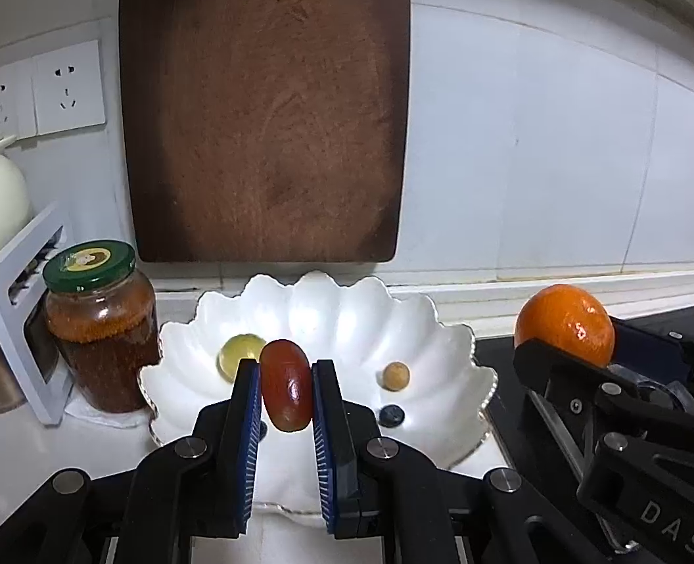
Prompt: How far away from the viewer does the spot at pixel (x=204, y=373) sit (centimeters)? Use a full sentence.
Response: The distance between the lens and the spot at pixel (x=204, y=373) is 34.8 cm.

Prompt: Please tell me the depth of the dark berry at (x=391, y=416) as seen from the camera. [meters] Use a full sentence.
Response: Relative to the camera, the dark berry at (x=391, y=416) sits at a depth of 0.329 m.

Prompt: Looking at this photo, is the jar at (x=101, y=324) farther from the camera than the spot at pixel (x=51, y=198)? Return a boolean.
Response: False

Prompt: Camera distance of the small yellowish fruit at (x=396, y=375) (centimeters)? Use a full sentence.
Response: Seen from the camera, the small yellowish fruit at (x=396, y=375) lies at a depth of 36.3 cm.

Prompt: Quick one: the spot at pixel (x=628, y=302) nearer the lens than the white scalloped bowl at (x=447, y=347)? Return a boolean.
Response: False

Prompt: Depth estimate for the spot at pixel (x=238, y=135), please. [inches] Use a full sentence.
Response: The camera sees the spot at pixel (x=238, y=135) at a depth of 13.3 in.

